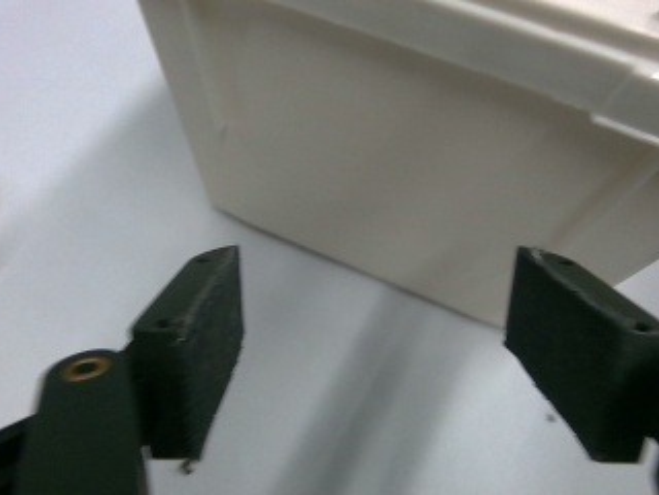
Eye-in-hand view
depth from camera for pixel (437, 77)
Approximately 9.2 cm.
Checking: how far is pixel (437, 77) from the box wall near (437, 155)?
2.4 cm or so.
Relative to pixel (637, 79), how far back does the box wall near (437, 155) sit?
Depth difference is 4.3 cm.
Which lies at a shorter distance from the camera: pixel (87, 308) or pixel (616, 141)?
Pixel (616, 141) is closer to the camera.
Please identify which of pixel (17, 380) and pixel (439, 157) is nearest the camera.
Pixel (439, 157) is closest.
